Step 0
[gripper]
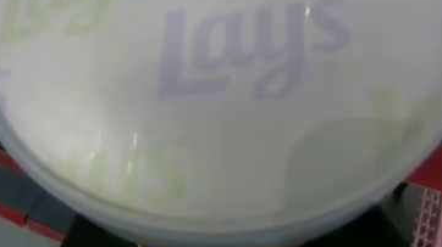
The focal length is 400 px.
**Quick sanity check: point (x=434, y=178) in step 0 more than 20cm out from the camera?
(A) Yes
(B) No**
A

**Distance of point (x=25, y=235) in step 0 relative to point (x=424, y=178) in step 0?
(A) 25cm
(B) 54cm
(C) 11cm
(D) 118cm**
D

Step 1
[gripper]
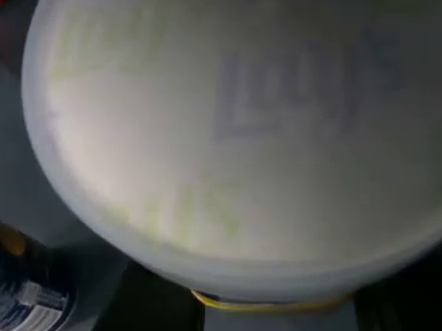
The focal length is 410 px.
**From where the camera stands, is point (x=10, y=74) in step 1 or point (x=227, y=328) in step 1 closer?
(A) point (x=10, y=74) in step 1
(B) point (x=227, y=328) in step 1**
B

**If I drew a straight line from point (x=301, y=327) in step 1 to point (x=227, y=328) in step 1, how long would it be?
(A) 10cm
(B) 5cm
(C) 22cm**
B

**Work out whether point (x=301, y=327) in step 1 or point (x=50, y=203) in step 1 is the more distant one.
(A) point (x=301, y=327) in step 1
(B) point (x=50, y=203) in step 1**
B

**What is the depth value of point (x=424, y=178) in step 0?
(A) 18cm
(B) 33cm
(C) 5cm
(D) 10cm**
B

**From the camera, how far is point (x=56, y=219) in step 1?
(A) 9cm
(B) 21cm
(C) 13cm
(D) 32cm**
D

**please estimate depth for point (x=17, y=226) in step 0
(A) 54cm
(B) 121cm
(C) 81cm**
B

